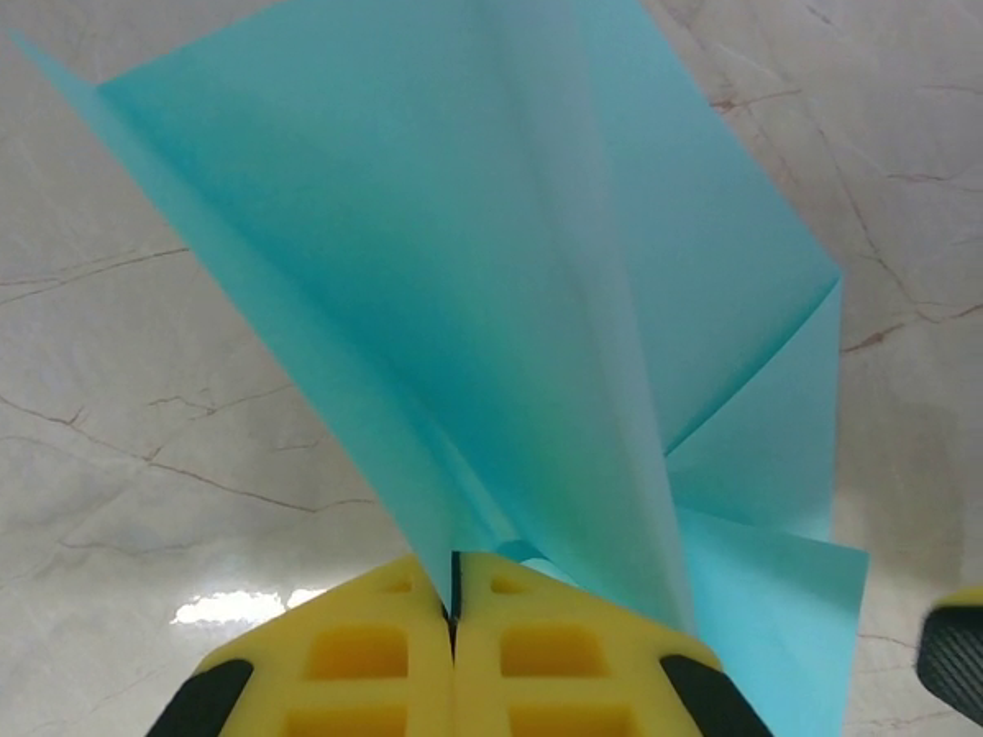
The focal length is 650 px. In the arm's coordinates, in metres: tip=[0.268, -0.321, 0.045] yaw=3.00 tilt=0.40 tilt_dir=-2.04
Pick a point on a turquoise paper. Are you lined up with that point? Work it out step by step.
Turquoise paper: pixel (448, 169)
Spot straight below the gripper: (437, 538)
Gap right in the image ≈ 0.003 m
Gap up in the image ≈ 0.064 m
Image right, in the arm's axes = (cos(yaw), sin(yaw)) = (cos(3.00), sin(3.00)) = (-0.990, 0.141)
Image up, in the arm's axes = (-sin(yaw), cos(yaw)) = (-0.141, -0.990)
Move = gap right × image right + gap up × image up = 0.003 × (-0.990, 0.141) + 0.064 × (-0.141, -0.990) = (-0.012, -0.063) m
Target = tip + move = (0.268, -0.321) + (-0.012, -0.063) = (0.256, -0.384) m
Length of the move = √((-0.012)² + (-0.063)²) = 0.064 m
Lined up (within 0.02 m)? 0.064 ≥ 0.02, so no
